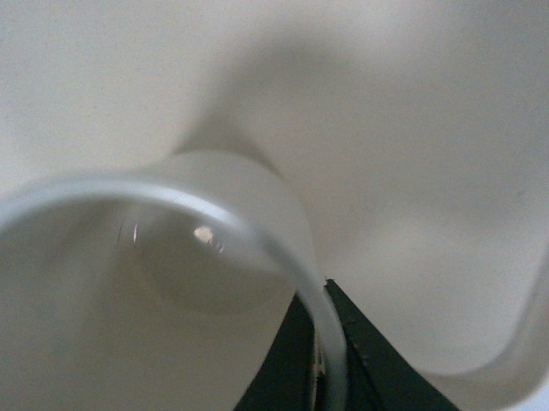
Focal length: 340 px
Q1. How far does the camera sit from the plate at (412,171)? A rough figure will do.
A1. Approx. 15 cm

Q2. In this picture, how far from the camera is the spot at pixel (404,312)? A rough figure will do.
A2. Approx. 16 cm

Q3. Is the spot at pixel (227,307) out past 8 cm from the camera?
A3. Yes

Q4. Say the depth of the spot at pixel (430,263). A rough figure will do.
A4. Approx. 15 cm

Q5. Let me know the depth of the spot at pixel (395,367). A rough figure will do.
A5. Approx. 6 cm

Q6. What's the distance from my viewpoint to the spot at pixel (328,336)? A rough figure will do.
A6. Approx. 8 cm

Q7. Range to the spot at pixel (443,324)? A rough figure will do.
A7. Approx. 16 cm

